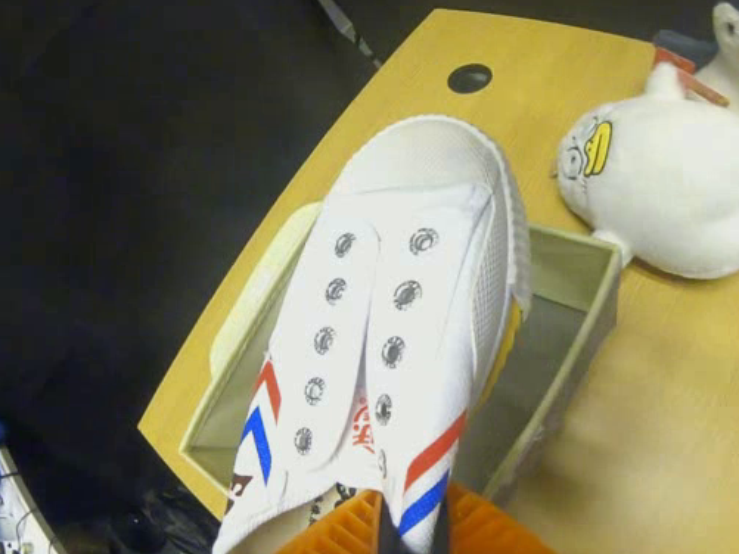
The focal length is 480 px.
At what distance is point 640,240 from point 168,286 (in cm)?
91.9

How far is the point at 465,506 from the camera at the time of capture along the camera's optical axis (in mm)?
115

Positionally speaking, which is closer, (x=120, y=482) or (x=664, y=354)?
(x=664, y=354)

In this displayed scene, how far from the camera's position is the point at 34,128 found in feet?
2.054

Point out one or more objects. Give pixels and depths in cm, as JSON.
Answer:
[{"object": "light wooden tabletop", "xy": [710, 439], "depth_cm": 29.1}, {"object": "open storage box", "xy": [570, 314], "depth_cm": 38.2}]

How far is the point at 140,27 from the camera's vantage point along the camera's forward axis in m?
0.654

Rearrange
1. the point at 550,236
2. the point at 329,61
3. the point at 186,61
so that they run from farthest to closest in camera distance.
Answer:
the point at 329,61 > the point at 186,61 > the point at 550,236

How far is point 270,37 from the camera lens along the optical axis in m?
0.827

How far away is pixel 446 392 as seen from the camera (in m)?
0.117

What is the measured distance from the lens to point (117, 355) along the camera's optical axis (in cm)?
96.6

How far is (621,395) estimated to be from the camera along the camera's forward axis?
0.341m

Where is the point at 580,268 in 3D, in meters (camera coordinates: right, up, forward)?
(0.128, 0.007, 0.275)

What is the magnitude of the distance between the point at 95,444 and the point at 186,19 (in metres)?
1.115

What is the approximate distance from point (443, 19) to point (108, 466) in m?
1.404

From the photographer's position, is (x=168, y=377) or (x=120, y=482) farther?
(x=120, y=482)

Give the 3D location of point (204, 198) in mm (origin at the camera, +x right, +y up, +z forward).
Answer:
(-339, 185, 938)

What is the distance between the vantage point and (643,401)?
33.0 cm

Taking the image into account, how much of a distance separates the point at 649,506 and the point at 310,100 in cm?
100.0
